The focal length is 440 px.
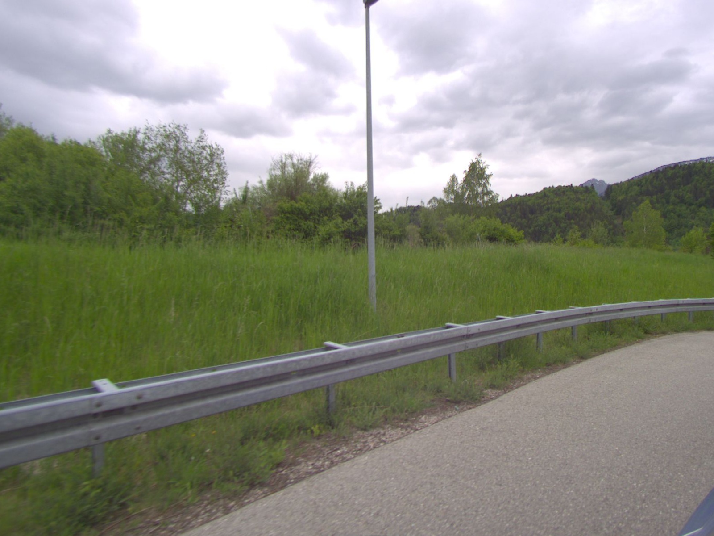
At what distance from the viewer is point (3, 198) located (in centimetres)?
949

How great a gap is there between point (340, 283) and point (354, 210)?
9424 millimetres

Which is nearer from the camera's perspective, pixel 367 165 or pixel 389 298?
pixel 367 165

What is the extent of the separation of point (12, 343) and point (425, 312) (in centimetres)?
587

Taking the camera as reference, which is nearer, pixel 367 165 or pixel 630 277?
pixel 367 165

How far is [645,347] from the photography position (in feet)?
25.7

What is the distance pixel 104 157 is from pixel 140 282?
10.0 metres

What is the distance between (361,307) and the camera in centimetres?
767

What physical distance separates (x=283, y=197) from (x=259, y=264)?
9074 mm

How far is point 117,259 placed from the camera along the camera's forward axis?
733 centimetres

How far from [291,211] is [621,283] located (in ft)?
38.0

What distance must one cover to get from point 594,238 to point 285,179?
37.2 m

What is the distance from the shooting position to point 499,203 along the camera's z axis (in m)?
47.3

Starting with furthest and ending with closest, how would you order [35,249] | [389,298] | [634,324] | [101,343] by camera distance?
[634,324] > [389,298] > [35,249] > [101,343]

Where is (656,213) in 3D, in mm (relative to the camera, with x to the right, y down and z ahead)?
(41353, -7223, 59196)

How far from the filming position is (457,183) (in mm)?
50280

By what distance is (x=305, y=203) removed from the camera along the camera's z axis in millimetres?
15635

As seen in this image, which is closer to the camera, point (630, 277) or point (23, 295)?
point (23, 295)

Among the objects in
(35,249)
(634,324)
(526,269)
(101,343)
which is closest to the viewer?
(101,343)

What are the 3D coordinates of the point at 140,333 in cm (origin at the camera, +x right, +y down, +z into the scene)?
(-263, 77, 552)

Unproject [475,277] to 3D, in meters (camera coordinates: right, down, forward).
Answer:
(3.02, 0.23, 11.19)

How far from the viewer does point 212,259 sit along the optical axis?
8182mm

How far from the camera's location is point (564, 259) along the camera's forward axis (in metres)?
17.9
